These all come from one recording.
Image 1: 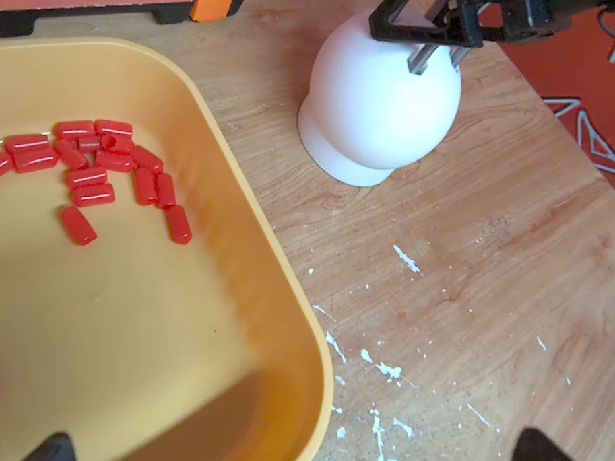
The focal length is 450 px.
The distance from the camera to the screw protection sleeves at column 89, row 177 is 0.278 metres.
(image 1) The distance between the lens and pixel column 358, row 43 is 0.321 metres.
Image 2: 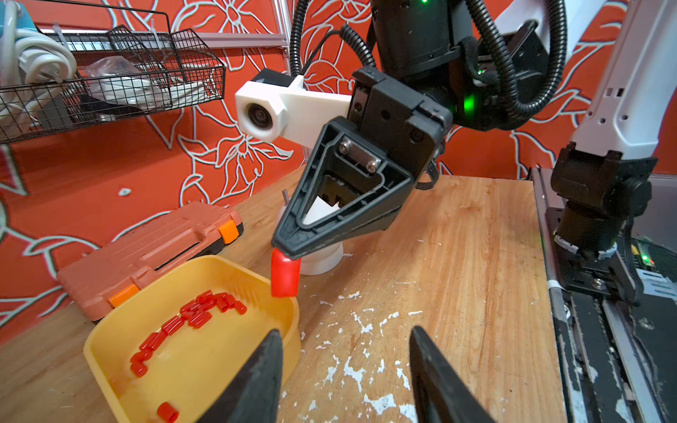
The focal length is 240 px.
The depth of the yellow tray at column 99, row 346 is 0.282 metres.
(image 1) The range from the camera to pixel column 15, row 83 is 0.247 metres.
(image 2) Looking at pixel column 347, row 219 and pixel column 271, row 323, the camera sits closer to pixel column 347, row 219.
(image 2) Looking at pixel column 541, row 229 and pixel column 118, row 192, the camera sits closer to pixel column 541, row 229.
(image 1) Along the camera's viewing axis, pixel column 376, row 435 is 0.303 metres out.
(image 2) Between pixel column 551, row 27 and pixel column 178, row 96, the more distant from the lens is pixel column 178, row 96.
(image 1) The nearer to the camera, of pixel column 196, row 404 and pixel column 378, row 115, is pixel column 196, row 404.
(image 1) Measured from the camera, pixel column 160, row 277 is 0.280 metres away.
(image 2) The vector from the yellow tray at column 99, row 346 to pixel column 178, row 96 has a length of 0.395 metres.
